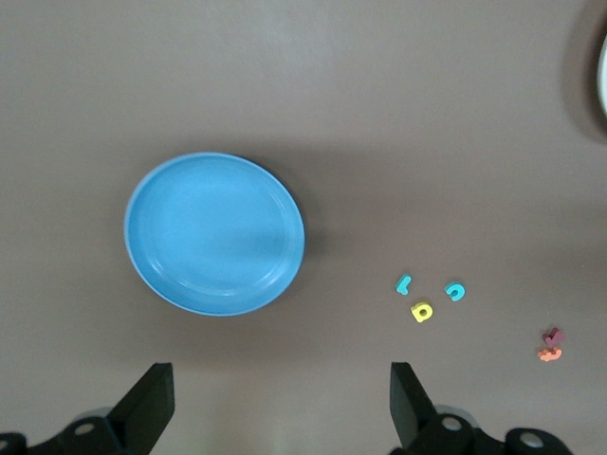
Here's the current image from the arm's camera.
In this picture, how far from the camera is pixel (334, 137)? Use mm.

406 millimeters.

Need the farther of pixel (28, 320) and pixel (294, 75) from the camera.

Pixel (28, 320).

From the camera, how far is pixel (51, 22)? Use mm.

347 millimeters.

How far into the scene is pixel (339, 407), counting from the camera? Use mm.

555 millimeters.

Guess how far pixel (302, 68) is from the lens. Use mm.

377 millimeters.

